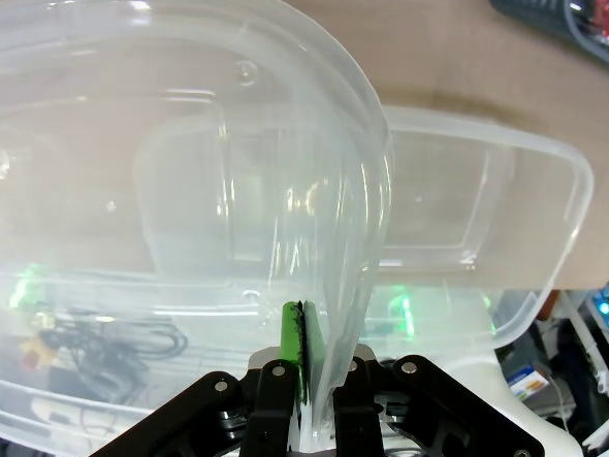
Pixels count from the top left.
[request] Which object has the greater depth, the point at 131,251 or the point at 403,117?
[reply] The point at 131,251.
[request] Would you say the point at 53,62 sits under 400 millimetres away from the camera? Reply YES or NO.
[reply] YES.
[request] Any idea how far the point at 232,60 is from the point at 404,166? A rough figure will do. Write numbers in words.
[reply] One hundred seventy-two millimetres.
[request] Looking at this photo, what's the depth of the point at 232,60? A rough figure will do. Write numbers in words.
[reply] Two hundred fifty-three millimetres.
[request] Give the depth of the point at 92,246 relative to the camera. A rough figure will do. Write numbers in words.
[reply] Three hundred thirty-three millimetres.
